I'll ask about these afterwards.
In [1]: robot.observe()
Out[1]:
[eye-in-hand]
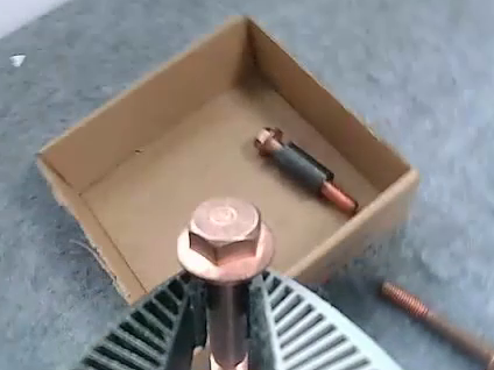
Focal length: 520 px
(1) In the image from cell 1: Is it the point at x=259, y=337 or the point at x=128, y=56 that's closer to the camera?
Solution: The point at x=259, y=337.
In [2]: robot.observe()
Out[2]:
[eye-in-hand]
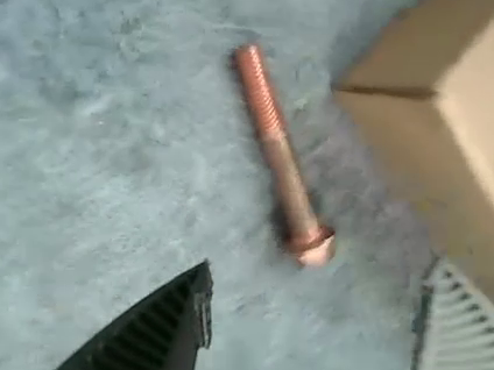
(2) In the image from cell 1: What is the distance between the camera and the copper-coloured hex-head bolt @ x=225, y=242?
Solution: Approximately 102 millimetres.
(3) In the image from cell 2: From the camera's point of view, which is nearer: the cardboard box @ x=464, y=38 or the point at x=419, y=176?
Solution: That would be the cardboard box @ x=464, y=38.
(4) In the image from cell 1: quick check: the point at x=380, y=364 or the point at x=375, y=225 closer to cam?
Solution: the point at x=380, y=364
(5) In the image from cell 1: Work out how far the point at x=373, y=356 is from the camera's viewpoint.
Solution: Estimated at 91 millimetres.
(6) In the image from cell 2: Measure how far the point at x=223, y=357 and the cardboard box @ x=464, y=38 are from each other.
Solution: It comes to 128 millimetres.
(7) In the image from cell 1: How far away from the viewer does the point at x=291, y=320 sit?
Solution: 100 millimetres, roughly.
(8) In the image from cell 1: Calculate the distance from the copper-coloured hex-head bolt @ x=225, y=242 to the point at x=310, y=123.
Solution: I'd say 250 millimetres.
